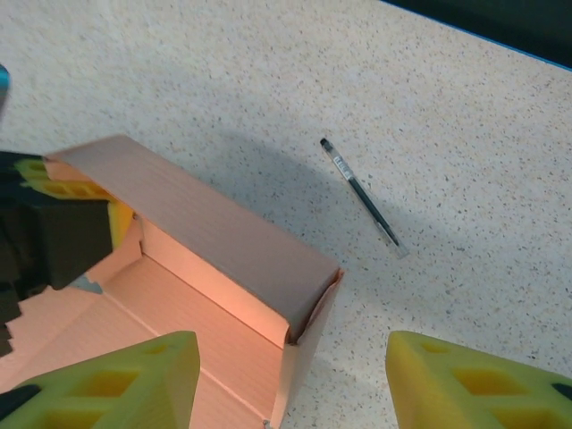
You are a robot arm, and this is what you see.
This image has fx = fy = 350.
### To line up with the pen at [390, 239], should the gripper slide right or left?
Right

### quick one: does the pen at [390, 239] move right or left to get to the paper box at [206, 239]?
Left

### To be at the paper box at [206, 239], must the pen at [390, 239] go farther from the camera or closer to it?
Closer

